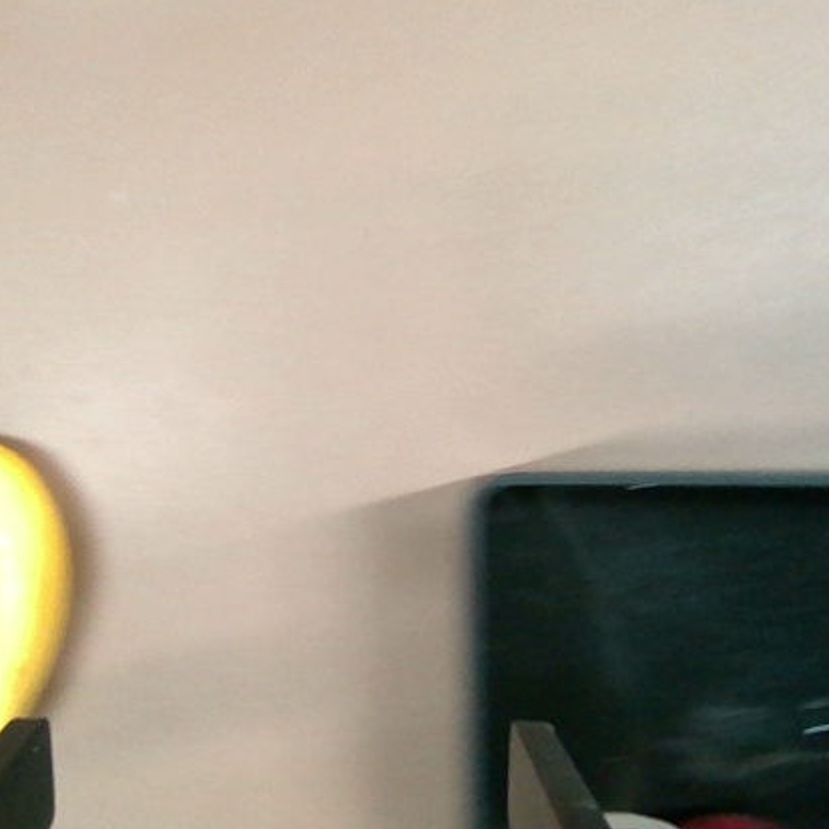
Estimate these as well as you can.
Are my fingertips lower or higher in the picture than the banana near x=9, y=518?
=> Lower.
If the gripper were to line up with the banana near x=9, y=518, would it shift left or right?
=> Left.
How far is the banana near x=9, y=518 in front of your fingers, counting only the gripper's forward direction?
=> Roughly 18.8 cm.
